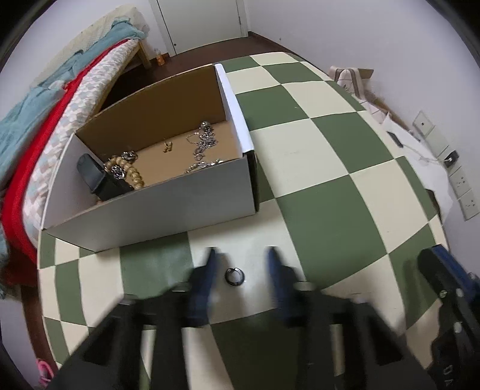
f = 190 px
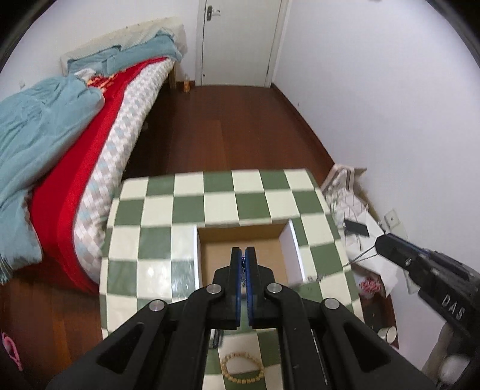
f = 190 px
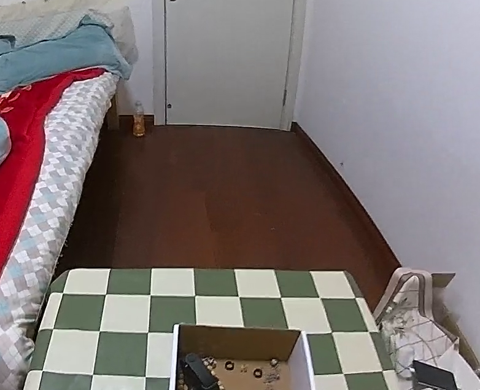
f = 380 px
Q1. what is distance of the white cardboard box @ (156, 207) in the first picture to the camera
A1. ~9.9cm

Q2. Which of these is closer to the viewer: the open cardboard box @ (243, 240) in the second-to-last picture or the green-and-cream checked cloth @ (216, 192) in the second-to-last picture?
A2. the open cardboard box

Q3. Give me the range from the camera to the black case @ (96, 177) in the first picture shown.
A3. ~12.0cm

